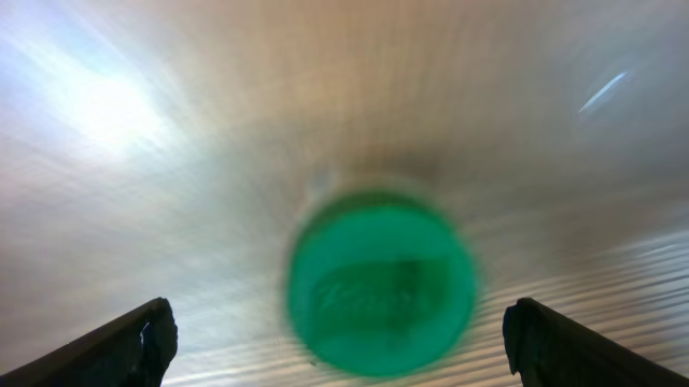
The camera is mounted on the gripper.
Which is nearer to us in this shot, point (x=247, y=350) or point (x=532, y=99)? point (x=532, y=99)
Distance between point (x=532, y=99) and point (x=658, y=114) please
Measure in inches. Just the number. 2.7
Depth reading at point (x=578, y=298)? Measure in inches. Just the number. 8.4
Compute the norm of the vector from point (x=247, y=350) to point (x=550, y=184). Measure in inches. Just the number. 8.2
